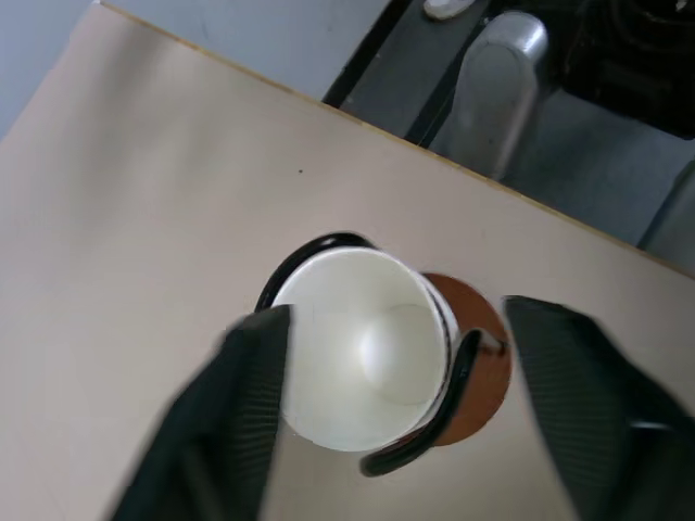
Q: Tell me how far into the scene the spot at (175, 142) sits, measured from the camera. [mm] No need to be exact. Digits only.
A: 389
Q: I want to know how far the spot at (181, 155) is from the camera. [mm] No need to be exact. Digits only.
A: 383
Q: How far away from the viewer does the spot at (333, 37) sit? [mm] No need to be exact. Digits only.
A: 959
Q: Find the distance between the spot at (294, 111) and the camera. [mm] No need to be exact. Digits only.
A: 345
Q: Give an estimate of the distance between the spot at (447, 200) and the spot at (378, 328). [mm] No need to be exact. Digits only.
A: 124
Q: How far apart, point to point, are the spot at (181, 155) and the spot at (333, 37)? [mm] No need to be exact. Digits only.
A: 719
Q: how far away is the spot at (378, 328) from the camera in this shot
[mm] No need to be exact. Digits only.
A: 198
Q: is the spot at (447, 200) behind the spot at (184, 173) depth-wise
Yes or no?
A: no
